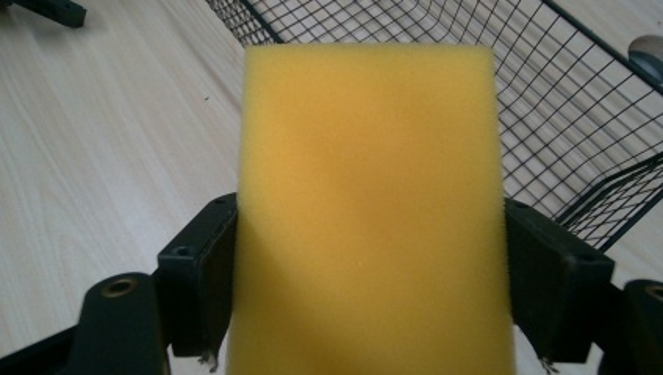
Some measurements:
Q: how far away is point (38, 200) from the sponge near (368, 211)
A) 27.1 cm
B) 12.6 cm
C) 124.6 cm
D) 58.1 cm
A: A)
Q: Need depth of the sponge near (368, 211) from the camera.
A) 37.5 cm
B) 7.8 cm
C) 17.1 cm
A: B)
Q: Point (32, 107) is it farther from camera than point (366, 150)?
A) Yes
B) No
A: A)
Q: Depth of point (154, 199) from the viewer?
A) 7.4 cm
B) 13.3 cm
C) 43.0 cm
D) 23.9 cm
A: D)
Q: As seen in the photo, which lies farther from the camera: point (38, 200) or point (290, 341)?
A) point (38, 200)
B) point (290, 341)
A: A)
